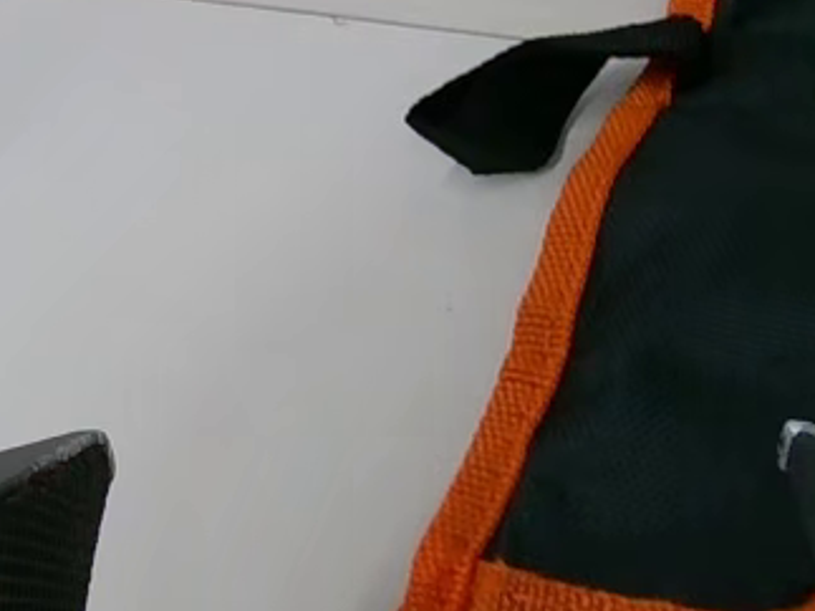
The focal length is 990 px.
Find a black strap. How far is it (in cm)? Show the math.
Position in the image: (495, 117)
Edges: (444, 152), (690, 18)
Span in pixels = sqrt((690 - 444)**2 + (152 - 18)**2) = 280 px
Real span ~ 5.0 cm
Depth = focal length * real span / span in pixels = 990 * 5.0 / 280 = 17.7 cm
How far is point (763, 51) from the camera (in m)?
0.17
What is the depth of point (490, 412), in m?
0.14
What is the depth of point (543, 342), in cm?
14.6
